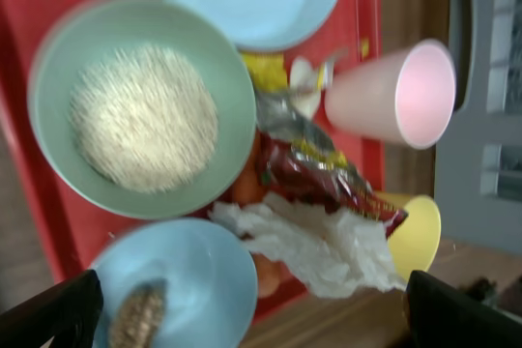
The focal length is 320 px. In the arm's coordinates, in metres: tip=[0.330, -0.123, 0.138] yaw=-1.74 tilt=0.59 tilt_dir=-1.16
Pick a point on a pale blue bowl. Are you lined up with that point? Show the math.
Pale blue bowl: at (183, 255)
Spot straight below the gripper: (168, 208)
Offset right in the picture: about 0.019 m
Offset up in the picture: about -0.047 m
Picture right, in the arm's axes = (cos(yaw), sin(yaw)) = (cos(-1.74), sin(-1.74)) = (-0.168, -0.986)
Picture up, in the arm's axes = (-sin(yaw), cos(yaw)) = (0.986, -0.168)
Move = offset right * picture right + offset up * picture up = 0.019 * (-0.168, -0.986) + (-0.047) * (0.986, -0.168) = (-0.050, -0.011) m
Goal = tip + move = (0.330, -0.123) + (-0.050, -0.011) = (0.280, -0.134) m
Length of the move = sqrt((-0.050)^2 + (-0.011)^2) = 0.051 m
Lined up (within 0.02 m)? 0.051 >= 0.02, so no
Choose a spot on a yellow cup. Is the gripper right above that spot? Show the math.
Yellow cup: at (415, 238)
Spot straight below the gripper: (168, 208)
Offset right in the picture: about 0.215 m
Offset up in the picture: about -0.048 m
Picture right, in the arm's axes = (cos(yaw), sin(yaw)) = (cos(-1.74), sin(-1.74)) = (-0.168, -0.986)
Picture up, in the arm's axes = (-sin(yaw), cos(yaw)) = (0.986, -0.168)
Move = offset right * picture right + offset up * picture up = 0.215 * (-0.168, -0.986) + (-0.048) * (0.986, -0.168) = (-0.083, -0.204) m
Goal = tip + move = (0.330, -0.123) + (-0.083, -0.204) = (0.247, -0.327) m
Length of the move = sqrt((-0.083)^2 + (-0.204)^2) = 0.220 m
Lined up (within 0.02 m)? 0.220 >= 0.02, so no
